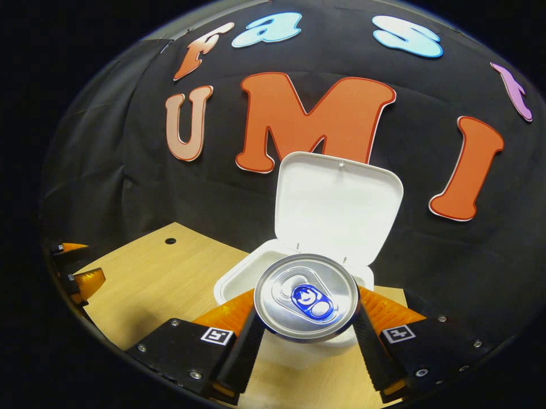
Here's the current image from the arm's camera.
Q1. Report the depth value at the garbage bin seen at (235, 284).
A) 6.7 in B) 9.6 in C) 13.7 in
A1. B

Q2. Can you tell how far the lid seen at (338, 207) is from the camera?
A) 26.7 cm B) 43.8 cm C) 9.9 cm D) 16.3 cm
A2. A

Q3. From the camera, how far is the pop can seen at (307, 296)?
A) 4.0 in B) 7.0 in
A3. A

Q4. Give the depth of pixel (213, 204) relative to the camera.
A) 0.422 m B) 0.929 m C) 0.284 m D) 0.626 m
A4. D

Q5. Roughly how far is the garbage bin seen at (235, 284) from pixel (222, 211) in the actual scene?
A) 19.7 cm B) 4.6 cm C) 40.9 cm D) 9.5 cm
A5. C

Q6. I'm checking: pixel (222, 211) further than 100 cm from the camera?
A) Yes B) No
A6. B

